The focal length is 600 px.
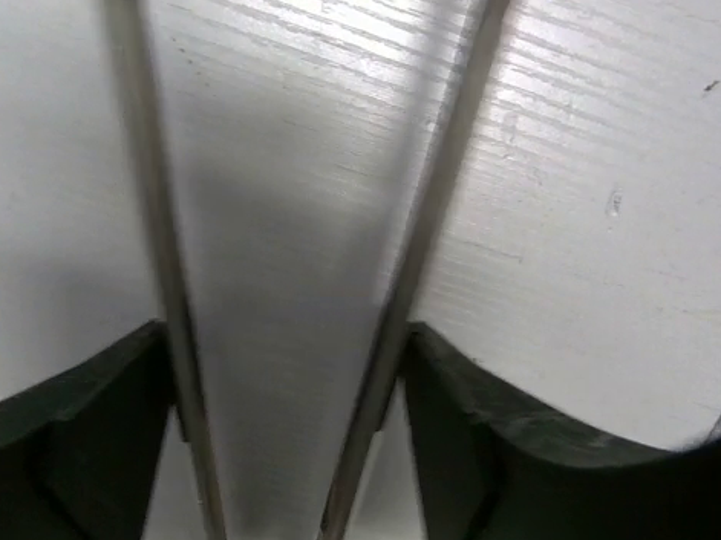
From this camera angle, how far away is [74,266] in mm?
139

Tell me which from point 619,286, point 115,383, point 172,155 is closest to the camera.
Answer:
point 115,383

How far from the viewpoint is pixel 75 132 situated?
5.15 inches

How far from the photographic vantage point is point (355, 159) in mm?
140

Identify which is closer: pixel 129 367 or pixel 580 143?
pixel 129 367

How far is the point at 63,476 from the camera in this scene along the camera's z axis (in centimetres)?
7.8

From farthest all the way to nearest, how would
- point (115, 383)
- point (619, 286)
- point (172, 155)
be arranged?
point (619, 286) → point (172, 155) → point (115, 383)

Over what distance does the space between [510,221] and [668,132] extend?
0.138ft

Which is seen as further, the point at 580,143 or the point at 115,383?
the point at 580,143

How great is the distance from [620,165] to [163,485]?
14.3cm

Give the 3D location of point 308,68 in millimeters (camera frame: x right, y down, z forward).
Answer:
(-12, -45, 133)

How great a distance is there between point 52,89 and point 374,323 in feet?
0.306

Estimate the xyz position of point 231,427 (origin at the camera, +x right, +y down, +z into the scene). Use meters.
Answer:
(-0.034, 0.042, 0.156)

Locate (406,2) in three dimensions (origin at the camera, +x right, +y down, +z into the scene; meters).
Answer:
(0.010, -0.059, 0.132)

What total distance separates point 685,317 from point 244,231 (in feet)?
0.378

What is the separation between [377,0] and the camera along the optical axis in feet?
0.431

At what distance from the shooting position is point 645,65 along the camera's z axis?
143 mm

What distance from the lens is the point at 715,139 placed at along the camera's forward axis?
15.0 cm

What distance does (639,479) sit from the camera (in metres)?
0.045

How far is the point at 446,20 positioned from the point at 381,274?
6.0 cm

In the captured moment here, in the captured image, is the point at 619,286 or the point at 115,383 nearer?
the point at 115,383

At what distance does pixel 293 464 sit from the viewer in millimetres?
162
